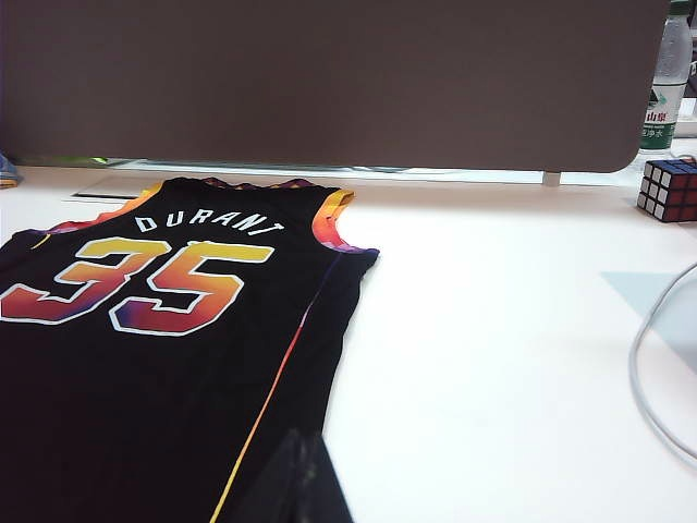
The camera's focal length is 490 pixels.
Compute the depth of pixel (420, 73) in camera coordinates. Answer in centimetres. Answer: Somewhere near 66.5 centimeters.
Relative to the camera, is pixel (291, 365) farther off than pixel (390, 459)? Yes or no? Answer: Yes.
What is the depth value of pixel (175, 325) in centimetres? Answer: The camera is 41.9 centimeters from pixel (175, 325).
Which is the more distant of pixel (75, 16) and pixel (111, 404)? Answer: I think pixel (75, 16).
